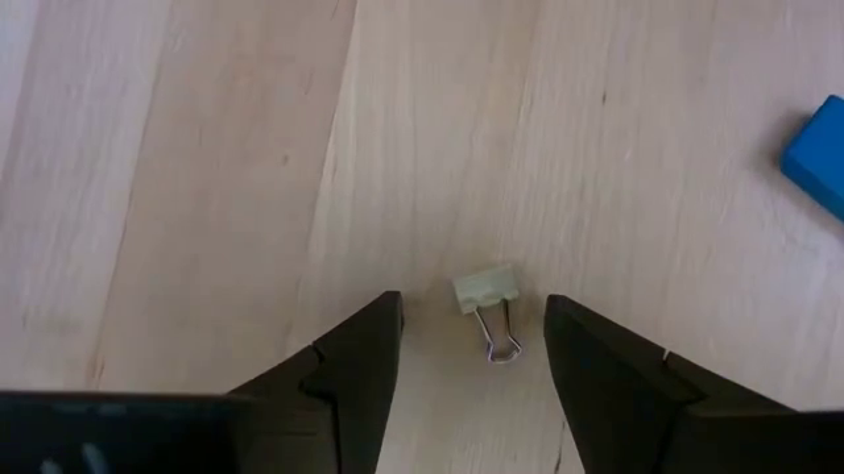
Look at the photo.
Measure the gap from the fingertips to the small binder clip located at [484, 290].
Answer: 11 mm
